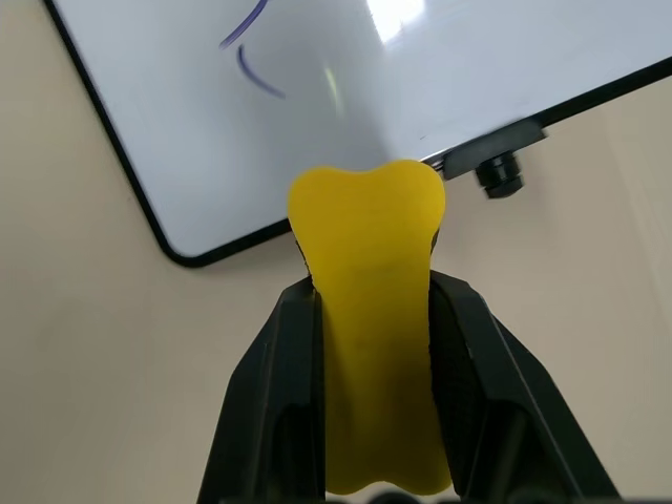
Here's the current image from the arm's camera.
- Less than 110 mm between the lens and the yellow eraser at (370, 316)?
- Yes
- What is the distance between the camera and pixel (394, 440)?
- 80 mm
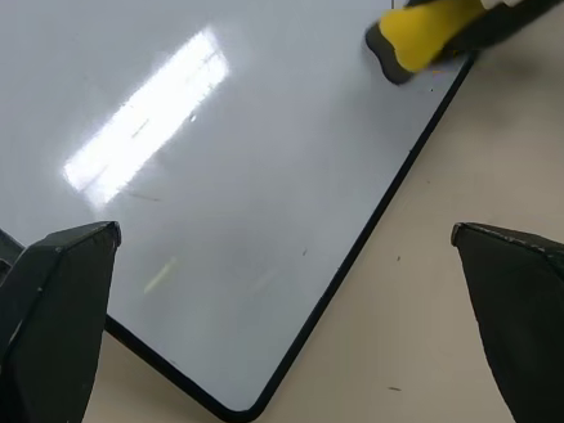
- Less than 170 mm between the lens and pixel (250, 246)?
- No
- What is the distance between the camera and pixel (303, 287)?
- 220 mm
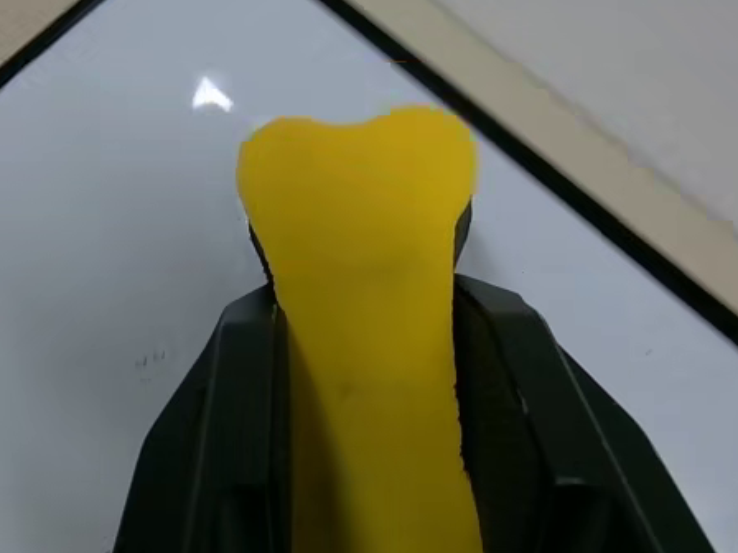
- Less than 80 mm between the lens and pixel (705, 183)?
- No
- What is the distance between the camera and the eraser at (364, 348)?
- 84 mm
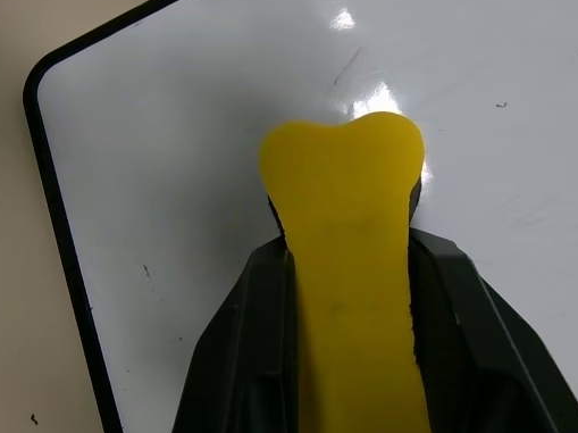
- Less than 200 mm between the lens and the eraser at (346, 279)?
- Yes
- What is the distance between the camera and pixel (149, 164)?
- 116 mm
